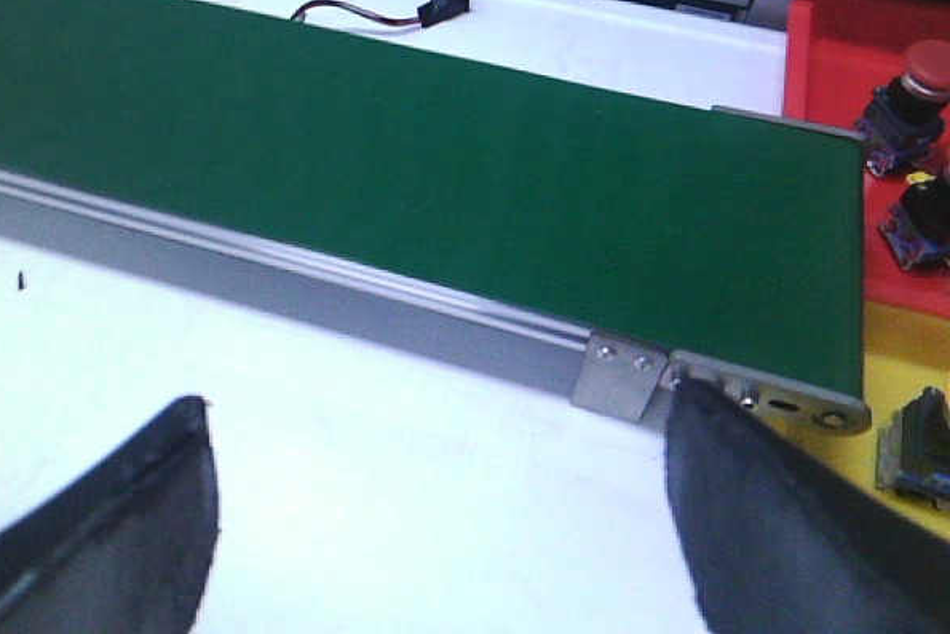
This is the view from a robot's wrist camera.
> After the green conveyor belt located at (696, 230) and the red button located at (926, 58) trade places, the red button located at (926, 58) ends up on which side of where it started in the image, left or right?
Left.
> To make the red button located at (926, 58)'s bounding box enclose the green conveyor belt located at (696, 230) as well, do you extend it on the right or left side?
Left.
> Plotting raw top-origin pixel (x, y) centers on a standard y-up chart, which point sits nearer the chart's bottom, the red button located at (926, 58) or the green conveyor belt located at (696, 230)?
The red button.
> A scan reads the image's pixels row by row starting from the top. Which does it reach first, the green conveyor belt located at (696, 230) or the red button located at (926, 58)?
The red button.
